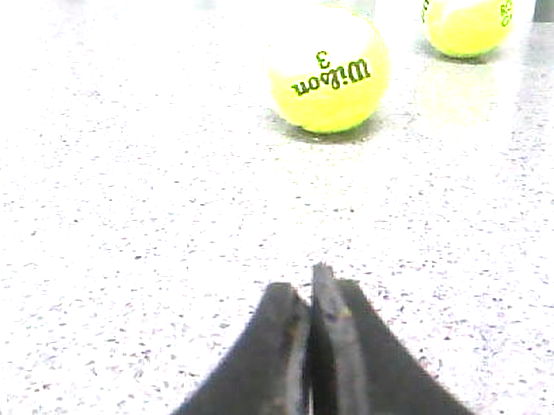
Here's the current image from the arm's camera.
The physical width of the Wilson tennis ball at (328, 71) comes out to 6.5 centimetres.
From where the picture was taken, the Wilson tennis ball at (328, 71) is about 34.6 centimetres away.
